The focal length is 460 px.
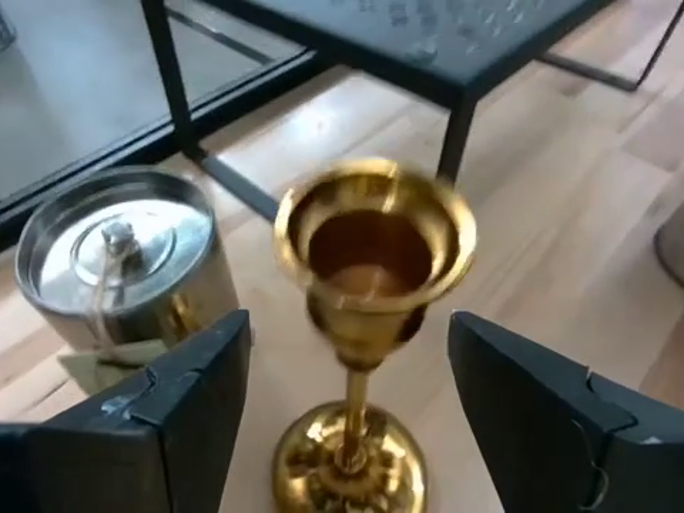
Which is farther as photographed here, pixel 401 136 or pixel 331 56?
pixel 401 136

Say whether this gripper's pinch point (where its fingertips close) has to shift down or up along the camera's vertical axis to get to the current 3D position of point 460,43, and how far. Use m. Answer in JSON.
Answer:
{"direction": "up", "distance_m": 0.092}

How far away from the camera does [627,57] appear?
16.39 inches

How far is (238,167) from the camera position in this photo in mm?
323

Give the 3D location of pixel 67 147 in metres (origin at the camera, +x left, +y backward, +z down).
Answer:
(1.074, -1.728, -0.427)

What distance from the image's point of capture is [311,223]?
0.077 meters

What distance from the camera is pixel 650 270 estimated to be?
267 mm

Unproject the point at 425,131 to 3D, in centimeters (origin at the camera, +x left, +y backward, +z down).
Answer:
(-6.1, -35.0, -9.3)

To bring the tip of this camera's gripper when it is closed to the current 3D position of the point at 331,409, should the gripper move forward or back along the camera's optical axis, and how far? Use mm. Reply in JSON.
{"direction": "forward", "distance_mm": 88}

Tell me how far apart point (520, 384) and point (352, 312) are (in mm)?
33

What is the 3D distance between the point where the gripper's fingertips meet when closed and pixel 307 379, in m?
0.119

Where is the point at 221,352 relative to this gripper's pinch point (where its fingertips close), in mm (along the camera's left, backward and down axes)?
(24, 29, -3)

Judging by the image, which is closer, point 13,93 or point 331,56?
point 331,56

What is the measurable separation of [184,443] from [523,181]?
29.7 cm

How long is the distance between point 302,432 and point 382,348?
12.6 centimetres

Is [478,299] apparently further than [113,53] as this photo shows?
No

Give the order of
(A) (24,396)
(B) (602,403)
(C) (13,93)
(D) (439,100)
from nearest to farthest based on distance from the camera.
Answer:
(B) (602,403) → (D) (439,100) → (A) (24,396) → (C) (13,93)

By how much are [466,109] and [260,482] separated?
0.166 metres

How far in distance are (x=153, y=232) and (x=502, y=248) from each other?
0.646 feet

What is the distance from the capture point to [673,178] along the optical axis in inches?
12.41

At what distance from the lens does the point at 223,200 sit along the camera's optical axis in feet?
0.988

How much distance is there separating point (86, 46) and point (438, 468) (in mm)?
2725

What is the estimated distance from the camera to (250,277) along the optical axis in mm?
259

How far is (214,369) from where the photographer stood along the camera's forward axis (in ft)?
0.250

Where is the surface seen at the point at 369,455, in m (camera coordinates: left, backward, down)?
(-0.011, -0.180, 0.078)

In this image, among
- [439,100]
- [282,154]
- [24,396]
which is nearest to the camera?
[439,100]

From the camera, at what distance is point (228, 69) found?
6.792 ft
